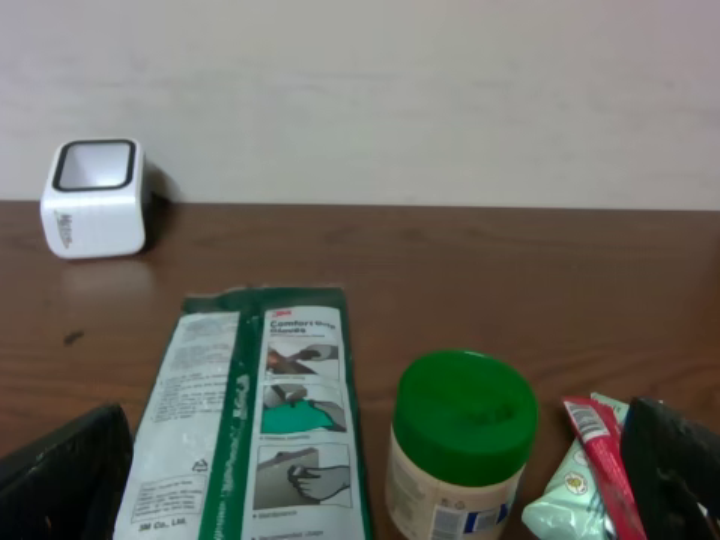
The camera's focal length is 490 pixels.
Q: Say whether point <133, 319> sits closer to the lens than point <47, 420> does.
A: no
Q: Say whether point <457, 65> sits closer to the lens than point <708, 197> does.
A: yes
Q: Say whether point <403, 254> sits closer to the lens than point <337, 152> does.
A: yes
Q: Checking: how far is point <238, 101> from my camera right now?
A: 56.1 centimetres.
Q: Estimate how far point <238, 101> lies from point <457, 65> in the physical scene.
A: About 25.4 centimetres.
